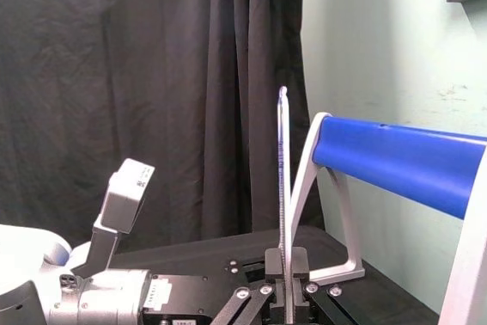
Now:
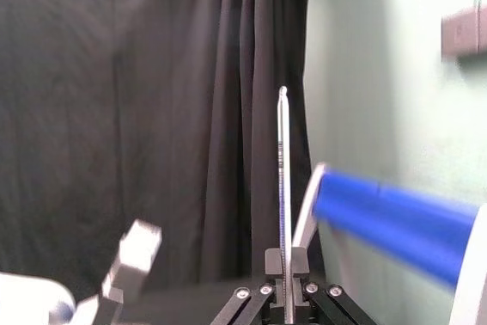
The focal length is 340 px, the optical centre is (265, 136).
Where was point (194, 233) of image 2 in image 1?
[194, 194]
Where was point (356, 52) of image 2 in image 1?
[356, 3]
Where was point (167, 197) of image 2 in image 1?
[165, 159]
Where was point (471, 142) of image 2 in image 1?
[475, 89]
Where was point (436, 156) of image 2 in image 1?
[438, 106]
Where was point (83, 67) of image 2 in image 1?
[71, 27]
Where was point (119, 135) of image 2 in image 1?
[113, 98]
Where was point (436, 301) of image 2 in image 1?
[435, 250]
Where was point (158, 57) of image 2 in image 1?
[149, 14]
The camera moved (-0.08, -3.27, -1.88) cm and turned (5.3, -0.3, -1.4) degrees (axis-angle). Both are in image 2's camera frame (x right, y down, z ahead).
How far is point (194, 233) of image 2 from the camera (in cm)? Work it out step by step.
Match in image 1: (194, 194)
Lens distortion: small
Corrected for the turn = (194, 194) rotated by (-5.3, 0.3, 1.4) degrees = (193, 225)
Parallax in y = 225 - 233 = -8 px, too small to triangulate
Depth ~ 112.6 cm
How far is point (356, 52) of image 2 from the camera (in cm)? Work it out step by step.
Match in image 1: (356, 3)
Lens distortion: small
Corrected for the turn = (356, 3) rotated by (-5.3, 0.3, 1.4) degrees = (358, 40)
Parallax in y = 40 - 52 = -12 px
Pixels from centre = 40 - 136 = -96 px
Depth = (focal length * move down - pixels from centre * move ahead) / parallax = (340 * (-3.27) - (-96) * (-1.88)) / (-12) = (-1111.8 - 180.48) / (-12) = -1292.28 / (-12) = 107.7 cm
